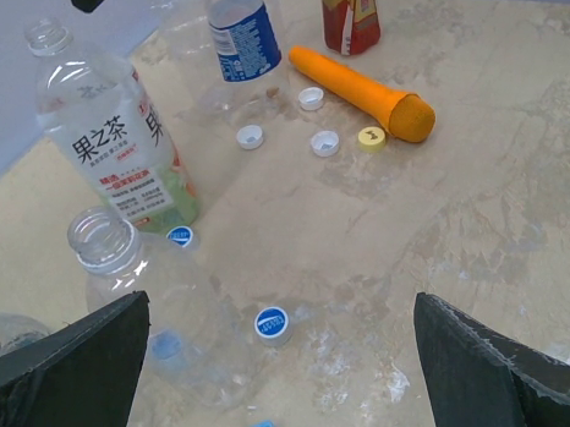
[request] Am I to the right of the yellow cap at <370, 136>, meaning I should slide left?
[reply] No
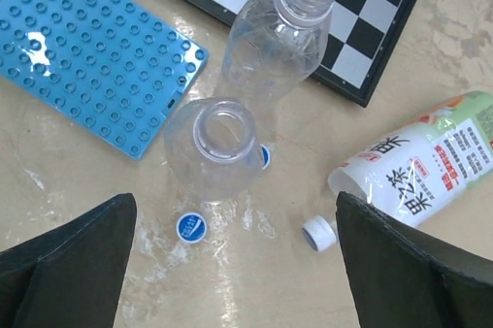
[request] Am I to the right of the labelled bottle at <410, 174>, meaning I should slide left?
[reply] No
